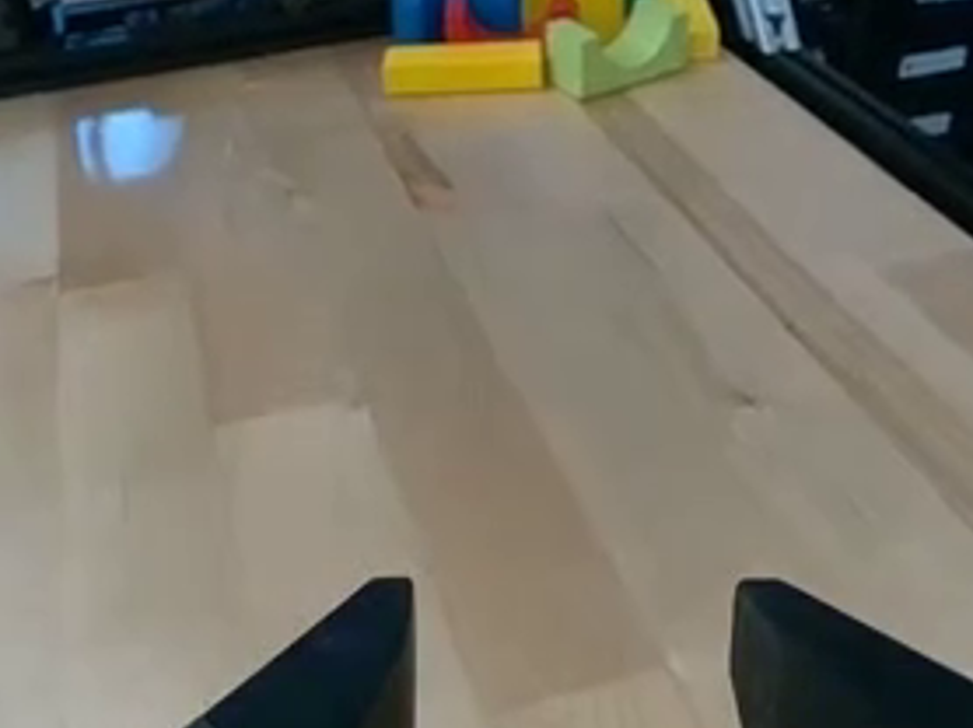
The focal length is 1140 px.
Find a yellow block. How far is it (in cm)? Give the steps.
Position in the image: (484, 64)
Endpoints: (382, 72), (539, 64)
Size in pixels = √((539 - 382)² + (72 - 64)²) = 157 px
Physical size ≈ 7.4 cm
Distance from the camera = focal length × physical size / size in pixels = 1140 × 7.4 / 157 = 53.7 cm
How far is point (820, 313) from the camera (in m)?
0.381
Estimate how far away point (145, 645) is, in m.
0.286
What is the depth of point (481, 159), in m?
0.483
